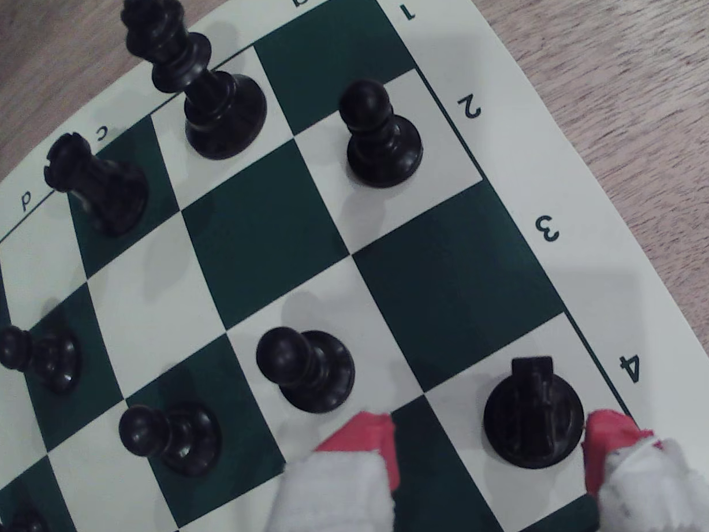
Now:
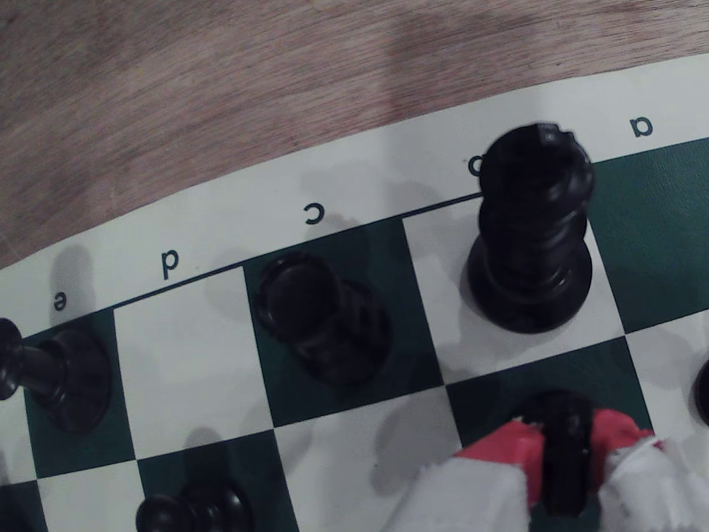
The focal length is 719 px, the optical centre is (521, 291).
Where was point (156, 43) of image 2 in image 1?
[12, 70]
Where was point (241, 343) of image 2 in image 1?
[66, 231]
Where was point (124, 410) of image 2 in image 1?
[8, 309]
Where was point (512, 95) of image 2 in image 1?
[214, 13]
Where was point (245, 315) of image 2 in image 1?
[67, 213]
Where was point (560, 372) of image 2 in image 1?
[252, 177]
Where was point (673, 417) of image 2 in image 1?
[337, 184]
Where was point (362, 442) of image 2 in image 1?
[136, 268]
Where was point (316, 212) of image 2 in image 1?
[102, 132]
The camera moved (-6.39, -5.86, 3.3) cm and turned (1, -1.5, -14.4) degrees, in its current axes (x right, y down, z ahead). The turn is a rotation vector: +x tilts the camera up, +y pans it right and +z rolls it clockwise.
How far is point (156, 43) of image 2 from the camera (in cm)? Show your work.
In image 1: (12, 70)
Lens distortion: too large to triangulate
Estimated depth ~ 16.3 cm
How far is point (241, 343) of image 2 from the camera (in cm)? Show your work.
In image 1: (66, 231)
Lens distortion: too large to triangulate
Estimated depth ~ 14.2 cm
